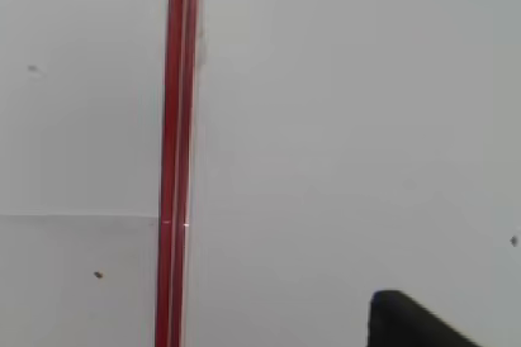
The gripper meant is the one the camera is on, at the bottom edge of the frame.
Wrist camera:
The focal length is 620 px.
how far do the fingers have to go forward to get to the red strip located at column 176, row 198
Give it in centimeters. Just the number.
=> 11.6
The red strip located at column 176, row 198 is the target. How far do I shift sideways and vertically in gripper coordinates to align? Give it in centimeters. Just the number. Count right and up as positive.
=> (0.3, -2.4)
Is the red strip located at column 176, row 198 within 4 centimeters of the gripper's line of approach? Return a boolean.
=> true
